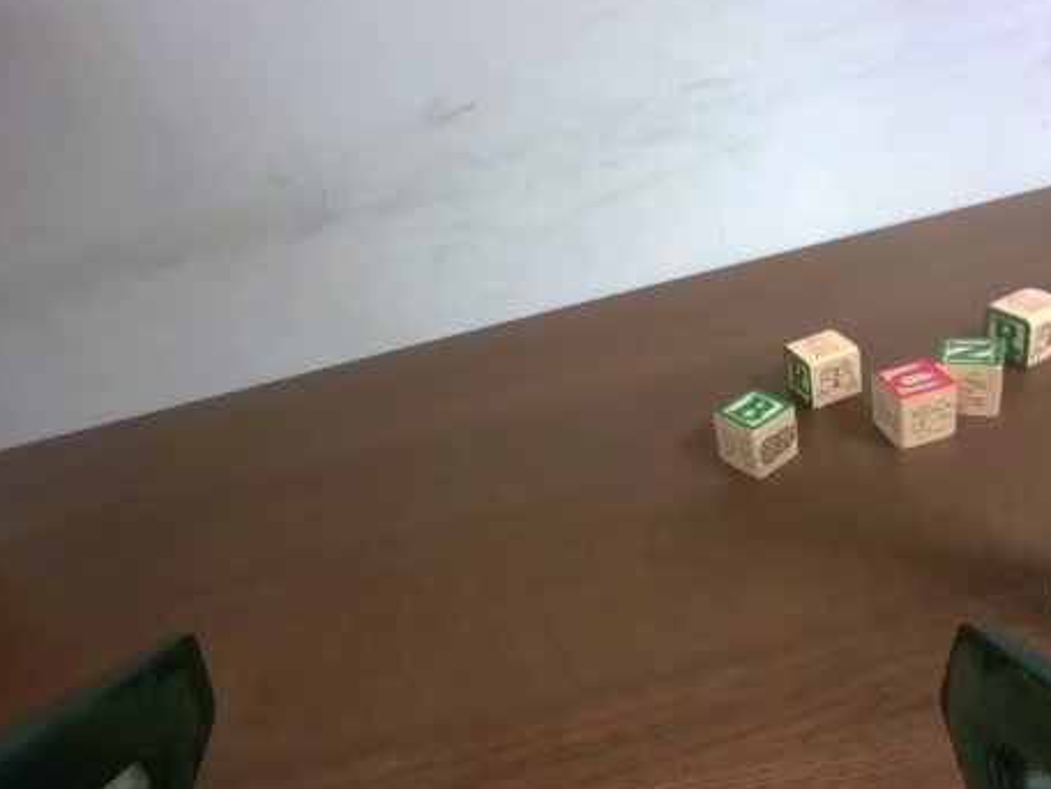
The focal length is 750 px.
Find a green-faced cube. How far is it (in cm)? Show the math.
Location: (973, 356)
Opposite edges: (965, 414), (972, 341)
Apparent size = sqrt((972 - 965)^2 + (414 - 341)^2) = 73 px
Real size ≈ 3.8 cm
Depth = focal length * real size / apparent size = 750 * 3.8 / 73 = 39.0 cm
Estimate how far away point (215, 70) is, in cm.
52.3
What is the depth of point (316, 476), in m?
0.49
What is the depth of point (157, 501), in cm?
51.0
